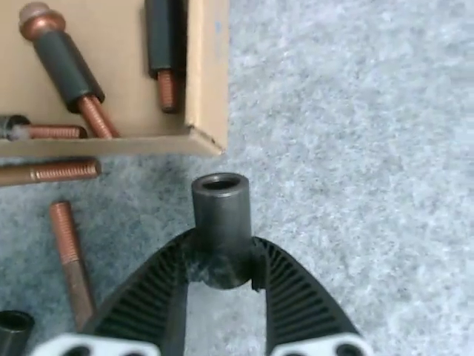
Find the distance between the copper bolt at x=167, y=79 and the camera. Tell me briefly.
I'd say 15.1 cm.

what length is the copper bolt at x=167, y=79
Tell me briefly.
around 1.9 cm

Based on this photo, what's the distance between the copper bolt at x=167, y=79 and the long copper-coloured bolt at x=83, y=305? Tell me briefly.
Somewhere around 11.0 cm.

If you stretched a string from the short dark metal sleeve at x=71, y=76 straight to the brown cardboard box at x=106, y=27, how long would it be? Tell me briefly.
About 3.4 cm, straight-line.

